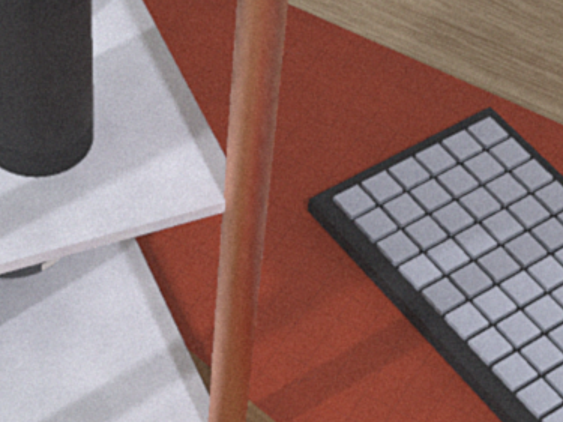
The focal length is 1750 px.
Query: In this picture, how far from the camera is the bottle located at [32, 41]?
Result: 659 mm
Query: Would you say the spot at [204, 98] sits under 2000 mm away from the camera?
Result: yep
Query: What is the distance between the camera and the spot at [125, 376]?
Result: 872 mm
